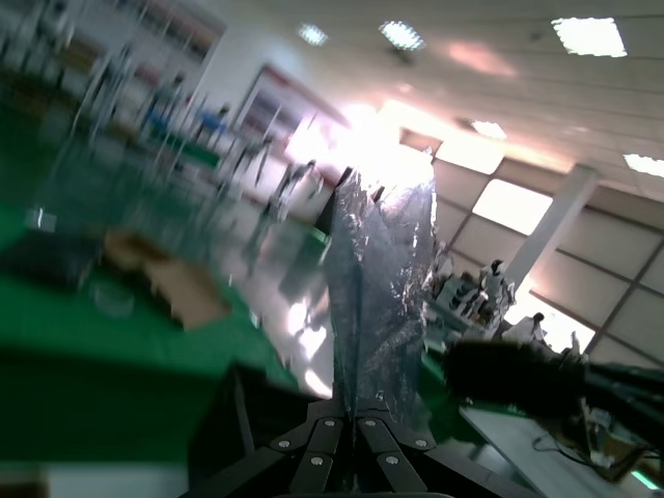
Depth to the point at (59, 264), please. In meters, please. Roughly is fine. The depth is 0.9m.
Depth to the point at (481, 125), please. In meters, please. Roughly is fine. The depth is 7.8m.
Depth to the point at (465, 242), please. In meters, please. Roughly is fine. The depth is 8.9m.
